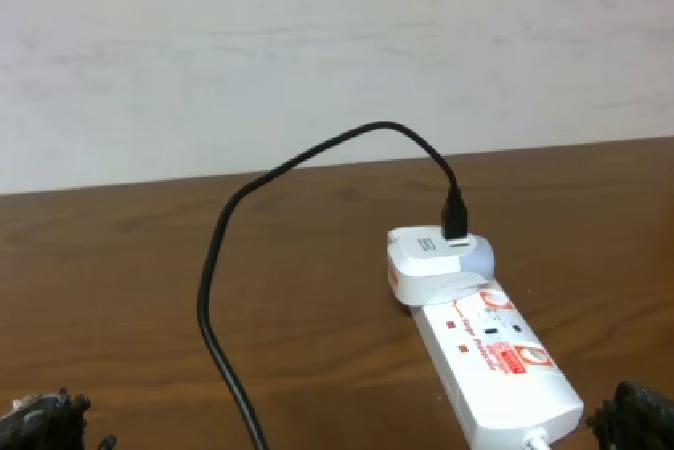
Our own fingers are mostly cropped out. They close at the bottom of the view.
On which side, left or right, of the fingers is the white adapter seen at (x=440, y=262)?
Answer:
right
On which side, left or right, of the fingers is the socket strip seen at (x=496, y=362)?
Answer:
right
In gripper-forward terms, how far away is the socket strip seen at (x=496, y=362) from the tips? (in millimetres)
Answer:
175 millimetres
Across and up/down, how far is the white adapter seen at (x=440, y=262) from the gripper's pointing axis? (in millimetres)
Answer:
right 70 millimetres and down 77 millimetres
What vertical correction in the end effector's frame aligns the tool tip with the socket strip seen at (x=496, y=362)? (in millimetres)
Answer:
down 114 millimetres
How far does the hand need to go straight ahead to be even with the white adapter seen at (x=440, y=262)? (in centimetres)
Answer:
23.2 centimetres
